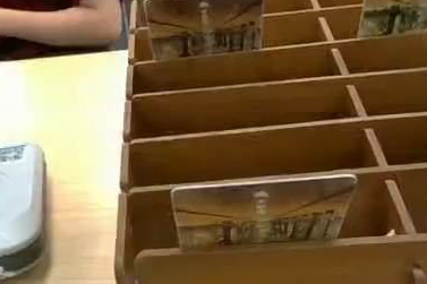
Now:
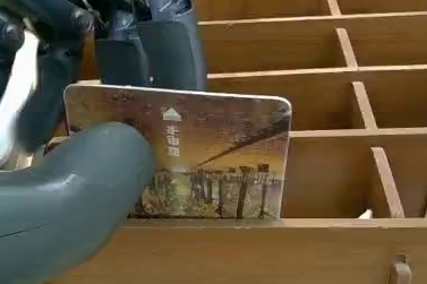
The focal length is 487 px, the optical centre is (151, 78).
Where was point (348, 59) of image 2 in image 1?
[358, 110]
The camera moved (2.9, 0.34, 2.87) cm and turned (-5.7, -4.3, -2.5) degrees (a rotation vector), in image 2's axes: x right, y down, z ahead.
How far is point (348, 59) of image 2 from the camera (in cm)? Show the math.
In image 1: (358, 110)
Lens distortion: small
With the camera's turn undone = (358, 110) rotated by (5.7, 4.3, 2.5) degrees = (401, 72)
Parallax in x = 401 − 348 = 53 px
Pixels from centre = 401 − 151 = 250 px
Depth = (focal length × move right − pixels from centre × move ahead) / parallax = (487 × 2.9 − 250 × 2.87) / 53 = (1412.3 − 717.5) / 53 = 694.8 / 53 = 13.1 cm
